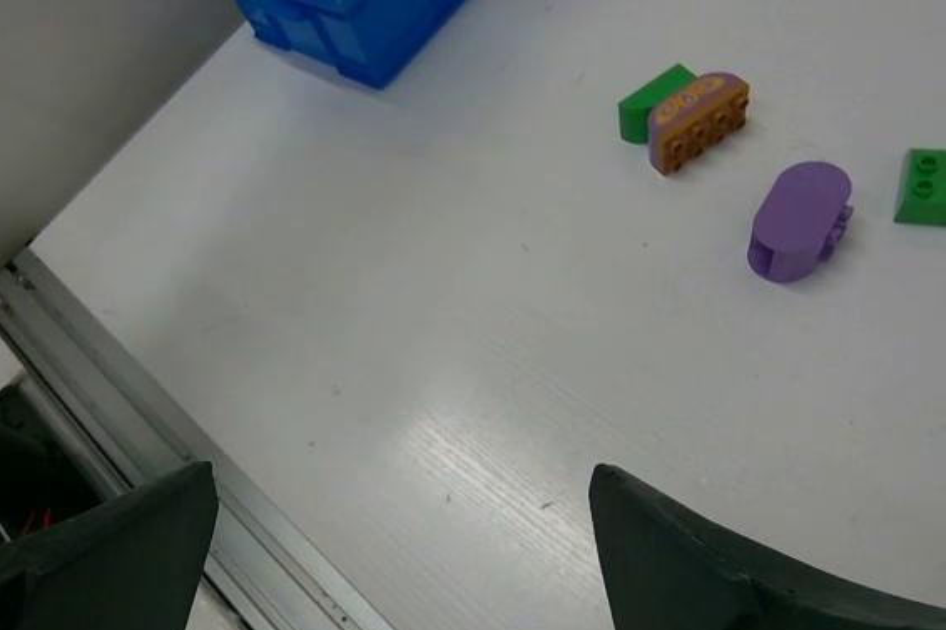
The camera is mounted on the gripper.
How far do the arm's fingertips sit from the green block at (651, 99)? 37.7 cm.
